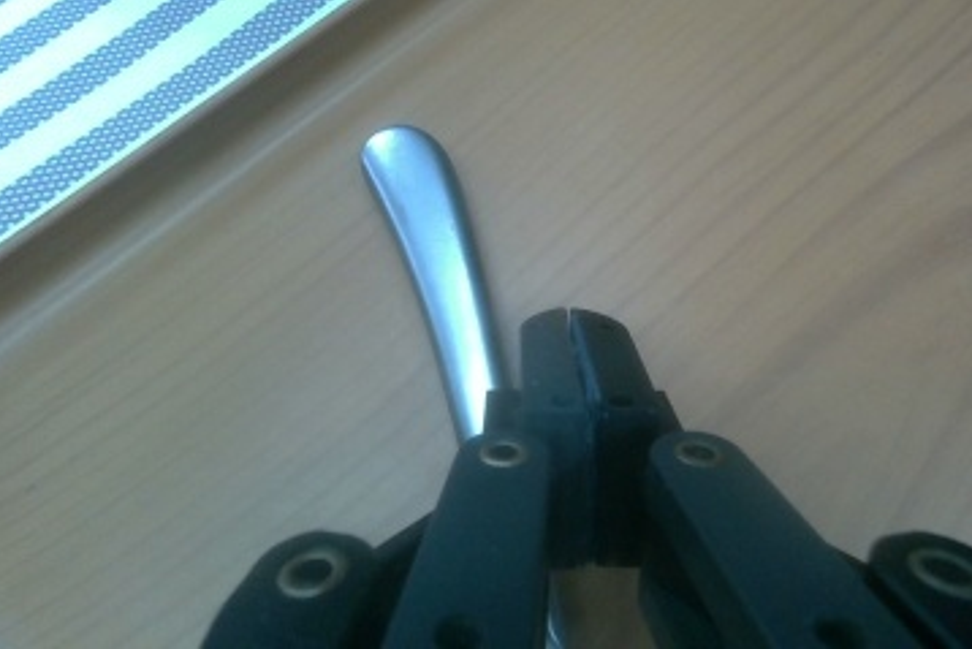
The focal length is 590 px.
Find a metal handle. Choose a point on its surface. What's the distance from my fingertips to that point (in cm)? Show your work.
Where the fingertips would meet: at (561, 362), depth ~ 11.4 cm
Metal handle: at (408, 169), depth ~ 12.8 cm
Forward = object depth - fingertip depth = 12.8 - 11.4 = 1.4 cm
Right of the fingertips ~ -3.2 cm
Down from the fingertips ~ -4.1 cm
Distance = sqrt(forward**2 + right**2 + down**2) = sqrt(1.4**2 + (-3.2)**2 + (-4.1)**2) = 5.4 cm
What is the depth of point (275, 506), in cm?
10.9
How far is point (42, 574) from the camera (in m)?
0.105
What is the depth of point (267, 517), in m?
0.108
